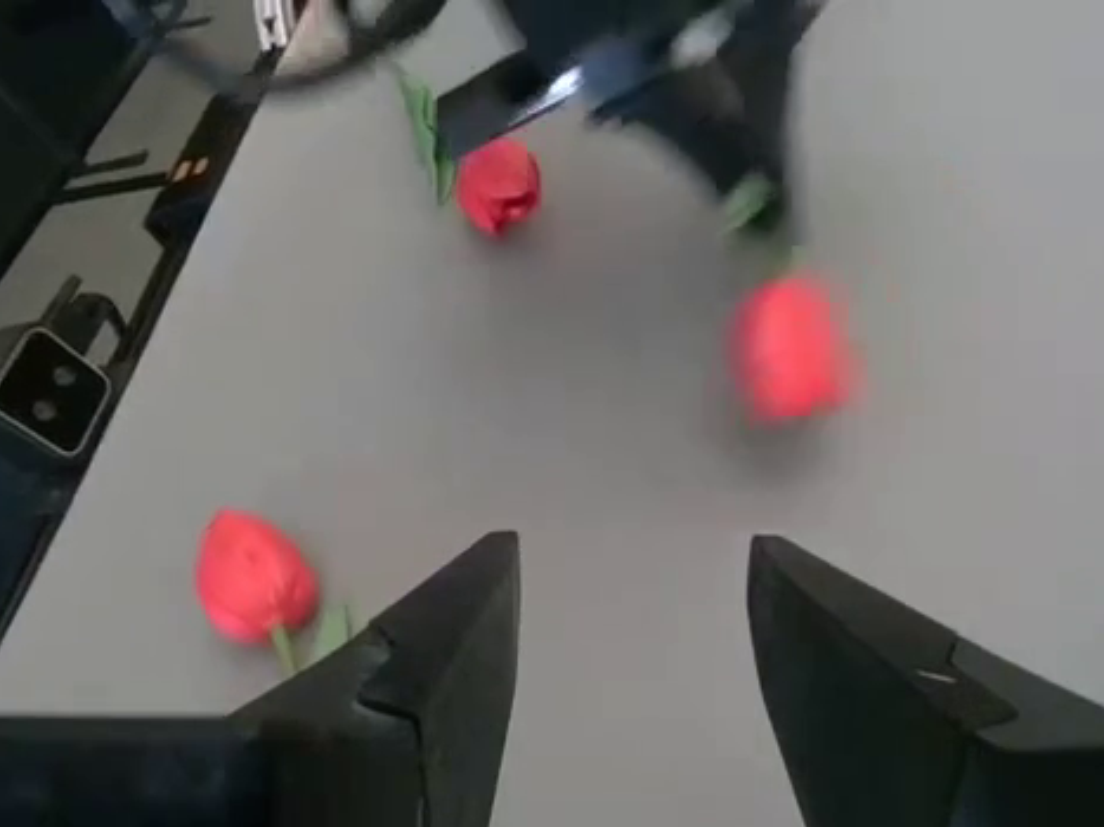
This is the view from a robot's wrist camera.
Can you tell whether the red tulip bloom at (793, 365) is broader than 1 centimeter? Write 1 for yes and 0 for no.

1

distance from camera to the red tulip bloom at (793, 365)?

20.6 centimeters

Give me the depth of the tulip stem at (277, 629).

23.9 centimeters

